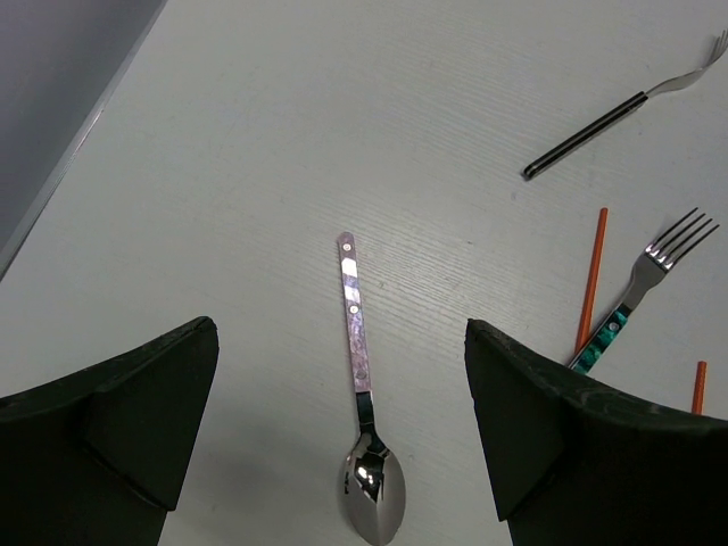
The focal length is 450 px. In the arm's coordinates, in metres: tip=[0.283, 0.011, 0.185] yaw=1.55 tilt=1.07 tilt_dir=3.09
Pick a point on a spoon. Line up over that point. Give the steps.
Spoon: at (375, 494)
Going straight down, the gripper lands at: (334, 345)
Offset right in the image ≈ 0.027 m
Offset up in the image ≈ -0.093 m
Image right, in the arm's axes = (cos(yaw), sin(yaw)) = (cos(1.55), sin(1.55)) = (0.021, 1.000)
Image up, in the arm's axes = (-sin(yaw), cos(yaw)) = (-1.000, 0.021)
Move = offset right × image right + offset up × image up = 0.027 × (0.021, 1.000) + (-0.093) × (-1.000, 0.021) = (0.094, 0.025) m
Target = tip + move = (0.283, 0.011) + (0.094, 0.025) = (0.377, 0.036) m
Length of the move = √(0.094² + 0.025²) = 0.097 m
Lined up to begin with (within 0.02 m)? 0.097 ≥ 0.02, so no
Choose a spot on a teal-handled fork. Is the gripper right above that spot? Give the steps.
Teal-handled fork: at (663, 253)
Going straight down, the gripper lands at: (334, 345)
Offset right in the image ≈ 0.251 m
Offset up in the image ≈ 0.071 m
Image right, in the arm's axes = (cos(yaw), sin(yaw)) = (cos(1.55), sin(1.55)) = (0.021, 1.000)
Image up, in the arm's axes = (-sin(yaw), cos(yaw)) = (-1.000, 0.021)
Move = offset right × image right + offset up × image up = 0.251 × (0.021, 1.000) + 0.071 × (-1.000, 0.021) = (-0.066, 0.252) m
Target = tip + move = (0.283, 0.011) + (-0.066, 0.252) = (0.217, 0.263) m
Length of the move = √((-0.066)² + 0.252²) = 0.260 m
Lined up (within 0.02 m)? 0.260 ≥ 0.02, so no
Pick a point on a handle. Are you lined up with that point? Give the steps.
Handle: at (626, 108)
Going straight down, the gripper lands at: (334, 345)
Offset right in the image ≈ 0.226 m
Offset up in the image ≈ 0.186 m
Image right, in the arm's axes = (cos(yaw), sin(yaw)) = (cos(1.55), sin(1.55)) = (0.021, 1.000)
Image up, in the arm's axes = (-sin(yaw), cos(yaw)) = (-1.000, 0.021)
Move = offset right × image right + offset up × image up = 0.226 × (0.021, 1.000) + 0.186 × (-1.000, 0.021) = (-0.181, 0.230) m
Target = tip + move = (0.283, 0.011) + (-0.181, 0.230) = (0.102, 0.241) m
Length of the move = √((-0.181)² + 0.230²) = 0.293 m
Lined up (within 0.02 m)? 0.293 ≥ 0.02, so no
